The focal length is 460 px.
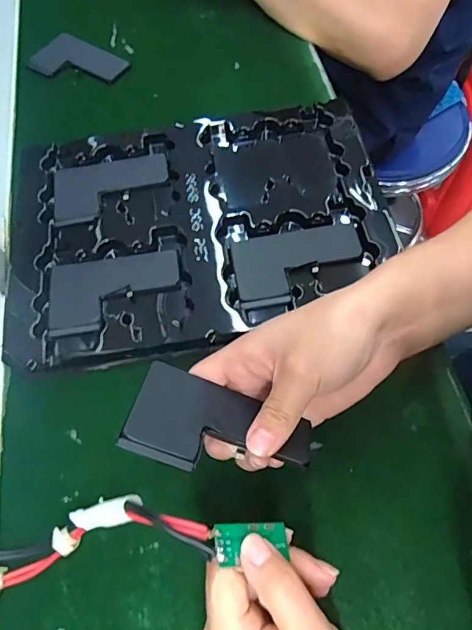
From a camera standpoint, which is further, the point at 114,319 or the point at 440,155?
the point at 440,155

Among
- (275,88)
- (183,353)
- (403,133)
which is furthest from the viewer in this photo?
(403,133)

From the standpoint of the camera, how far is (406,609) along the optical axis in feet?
0.82

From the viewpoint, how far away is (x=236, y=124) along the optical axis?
15.74 inches

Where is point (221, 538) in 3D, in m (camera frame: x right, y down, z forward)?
(-0.007, 0.102, 0.210)

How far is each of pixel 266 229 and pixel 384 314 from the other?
14.8 cm

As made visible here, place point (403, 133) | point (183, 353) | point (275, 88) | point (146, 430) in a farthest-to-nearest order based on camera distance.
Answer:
point (403, 133)
point (275, 88)
point (183, 353)
point (146, 430)

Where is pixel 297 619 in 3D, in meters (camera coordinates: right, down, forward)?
(0.025, 0.124, 0.188)

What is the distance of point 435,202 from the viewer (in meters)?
1.12

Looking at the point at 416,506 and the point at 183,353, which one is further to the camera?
the point at 183,353

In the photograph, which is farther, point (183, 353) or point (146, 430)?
point (183, 353)

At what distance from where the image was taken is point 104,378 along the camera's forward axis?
312 mm

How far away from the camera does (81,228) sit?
0.37 m

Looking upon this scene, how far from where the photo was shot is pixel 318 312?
0.24 m

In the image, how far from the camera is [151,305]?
33.6 centimetres

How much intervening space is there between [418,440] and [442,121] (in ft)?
2.58

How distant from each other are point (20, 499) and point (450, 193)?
1.09 metres

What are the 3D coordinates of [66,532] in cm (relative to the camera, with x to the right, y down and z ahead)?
(-9.6, 12.3, 26.0)

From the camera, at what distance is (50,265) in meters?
0.35

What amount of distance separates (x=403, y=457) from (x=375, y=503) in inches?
1.30

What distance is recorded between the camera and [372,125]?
2.329 ft

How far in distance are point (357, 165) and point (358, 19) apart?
0.570 feet

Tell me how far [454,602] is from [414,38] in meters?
0.47
